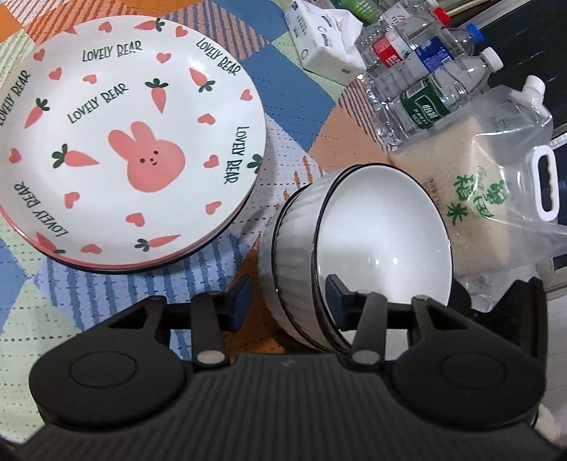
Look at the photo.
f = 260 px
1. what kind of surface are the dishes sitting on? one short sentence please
they're on a table covered with a colorful patchwork-patterned cloth.
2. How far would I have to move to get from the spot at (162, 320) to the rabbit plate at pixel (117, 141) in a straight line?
12.8 cm
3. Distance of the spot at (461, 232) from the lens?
26.2 cm
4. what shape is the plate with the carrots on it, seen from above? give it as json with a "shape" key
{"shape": "round"}
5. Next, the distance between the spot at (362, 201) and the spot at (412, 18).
36.9 cm
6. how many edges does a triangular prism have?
nine edges
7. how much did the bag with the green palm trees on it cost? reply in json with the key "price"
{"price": "can't tell from the photo"}
